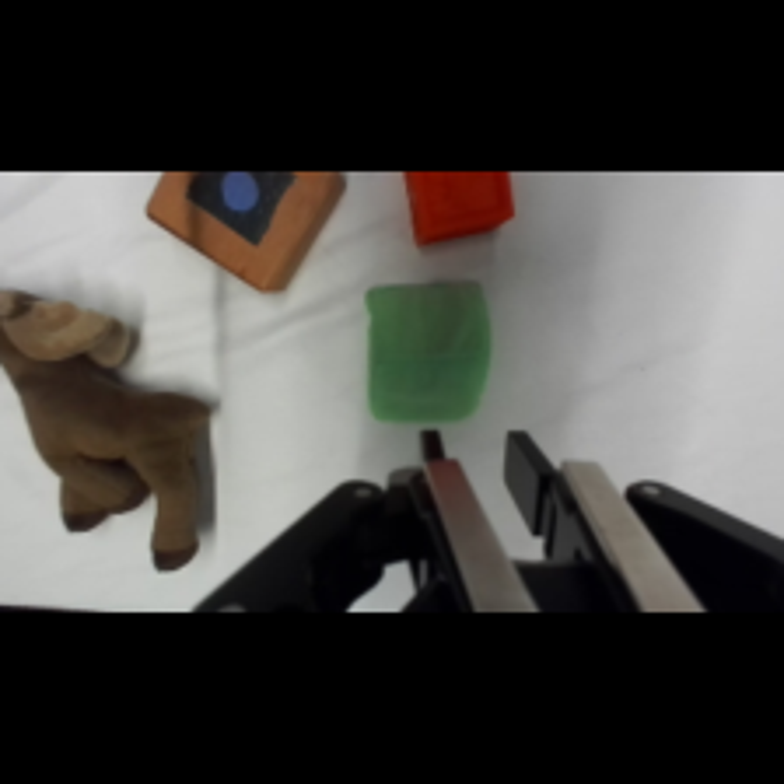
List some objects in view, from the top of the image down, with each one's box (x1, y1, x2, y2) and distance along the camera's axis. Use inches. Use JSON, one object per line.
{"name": "orange wooden block", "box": [147, 172, 346, 290], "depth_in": 10.3}
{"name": "red block", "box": [406, 172, 514, 245], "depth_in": 9.7}
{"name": "green block", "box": [368, 284, 490, 424], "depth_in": 11.0}
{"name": "brown stuffed animal", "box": [0, 294, 210, 570], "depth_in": 11.1}

